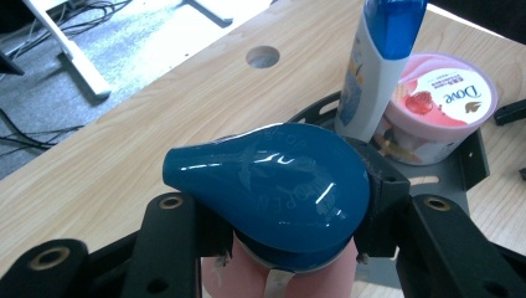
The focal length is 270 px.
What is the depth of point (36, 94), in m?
1.295
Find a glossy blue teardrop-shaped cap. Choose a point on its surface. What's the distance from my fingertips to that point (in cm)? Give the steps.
Where the fingertips would meet: pixel (286, 167), depth ≈ 11.4 cm
Glossy blue teardrop-shaped cap: pixel (278, 176), depth ≈ 7.4 cm
Forward = object depth - fingertip depth = 7.4 - 11.4 = -4.0 cm
Right of the fingertips ≈ -0.5 cm
Down from the fingertips ≈ 0.0 cm
Distance = sqrt(forward^2 + right^2 + down^2) = sqrt((-4.0)^2 + (-0.5)^2 + 0.0^2) = 4.0 cm
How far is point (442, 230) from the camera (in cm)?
6.1
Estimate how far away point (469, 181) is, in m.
0.259
